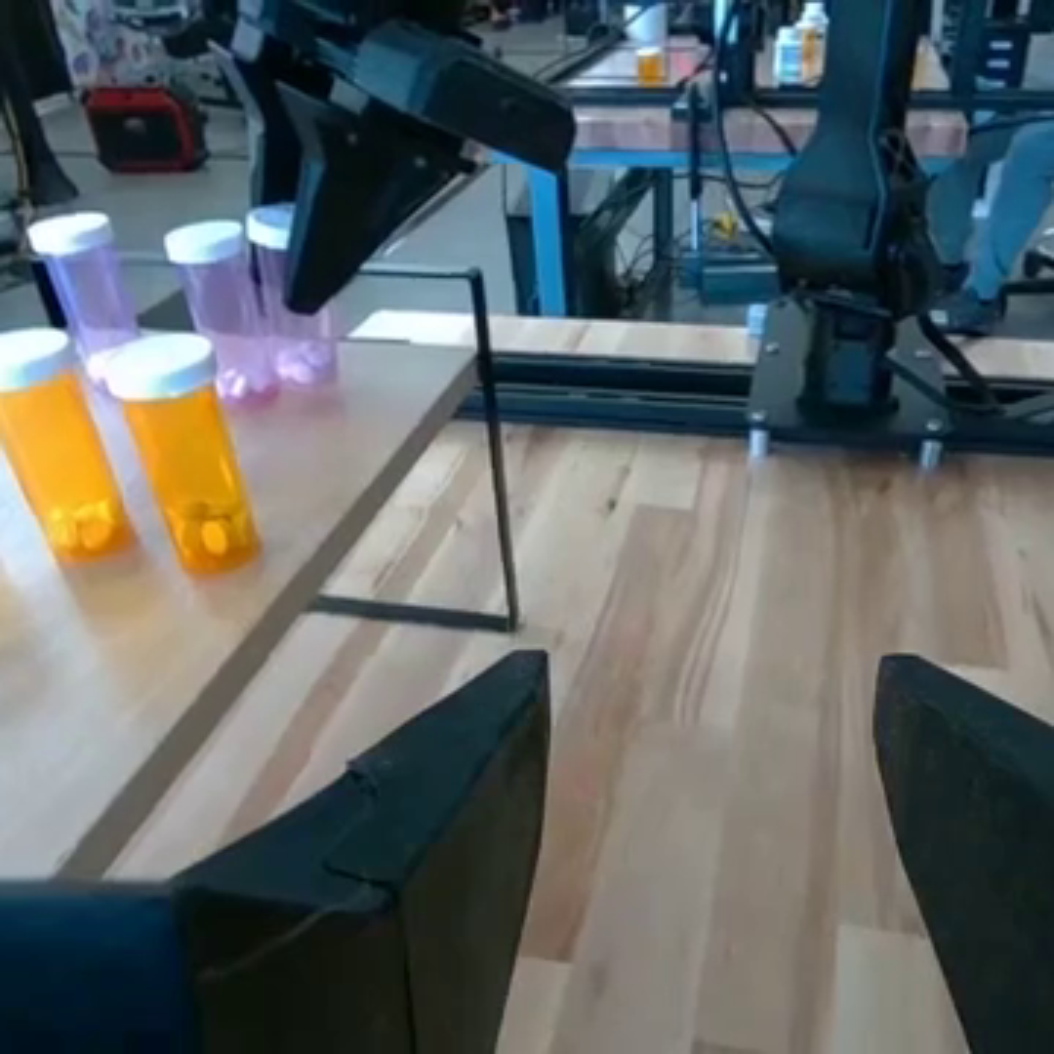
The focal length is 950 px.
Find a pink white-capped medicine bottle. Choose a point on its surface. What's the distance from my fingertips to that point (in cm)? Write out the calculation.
Where the fingertips would meet: at (732, 700), depth ~ 11.0 cm
Pink white-capped medicine bottle: at (206, 247), depth ~ 32.4 cm
Ahead = object depth - fingertip depth = 32.4 - 11.0 = 21.4 cm
Right of the fingertips ~ -16.1 cm
Down from the fingertips ~ -11.8 cm
Distance = sqrt(ahead**2 + right**2 + down**2) = sqrt(21.4**2 + (-16.1)**2 + (-11.8)**2) = 29.3 cm
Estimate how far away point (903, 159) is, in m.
0.528
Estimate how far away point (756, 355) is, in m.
0.663
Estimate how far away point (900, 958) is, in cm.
32.3
